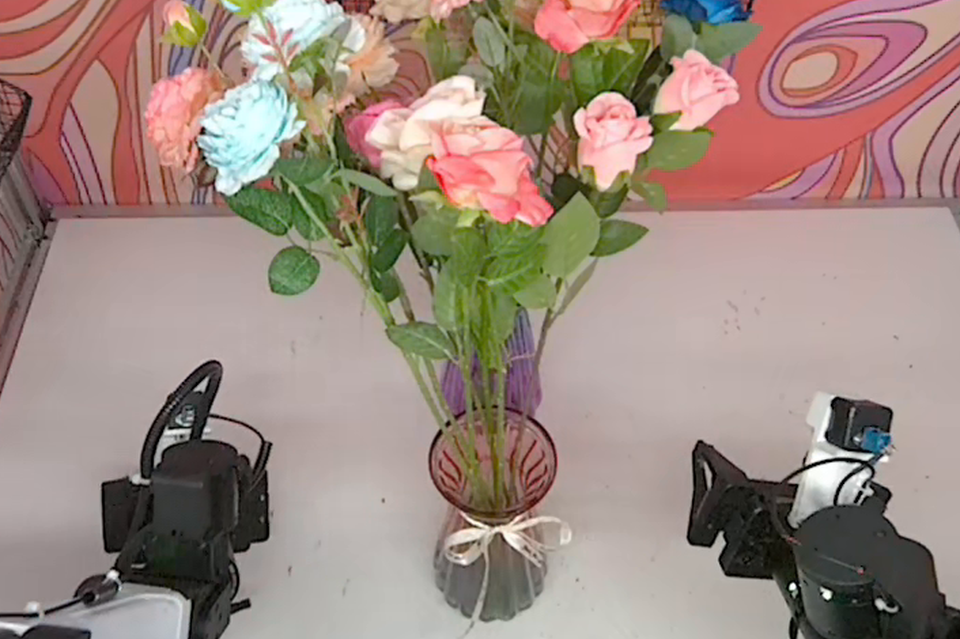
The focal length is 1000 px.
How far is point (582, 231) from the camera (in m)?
0.70
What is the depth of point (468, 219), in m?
0.64
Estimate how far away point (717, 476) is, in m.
0.67
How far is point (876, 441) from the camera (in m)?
0.62
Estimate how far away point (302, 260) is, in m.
0.66
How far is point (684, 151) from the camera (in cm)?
73.4
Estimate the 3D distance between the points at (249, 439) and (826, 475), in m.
0.45
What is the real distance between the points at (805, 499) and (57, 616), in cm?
46.0
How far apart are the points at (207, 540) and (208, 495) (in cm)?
3.2
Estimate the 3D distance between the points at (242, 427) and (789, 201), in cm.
79.3
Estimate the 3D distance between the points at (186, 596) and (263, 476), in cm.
22.7
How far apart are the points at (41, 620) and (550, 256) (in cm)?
39.4
